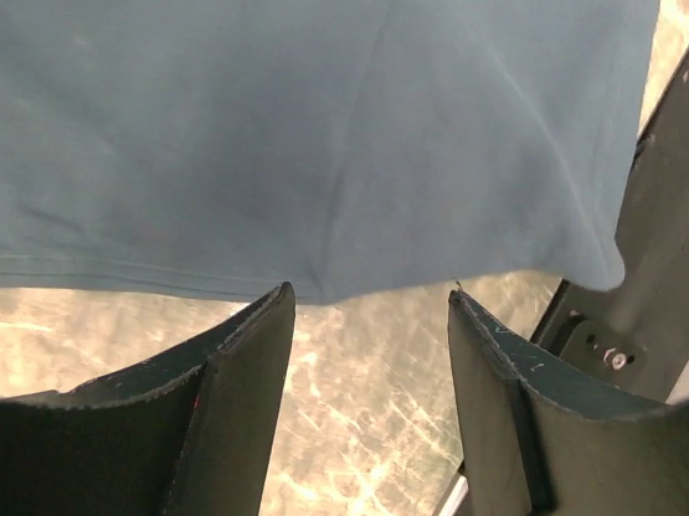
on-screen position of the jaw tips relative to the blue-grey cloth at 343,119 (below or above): below
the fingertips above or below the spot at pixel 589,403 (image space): above
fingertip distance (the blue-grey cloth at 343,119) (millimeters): 98
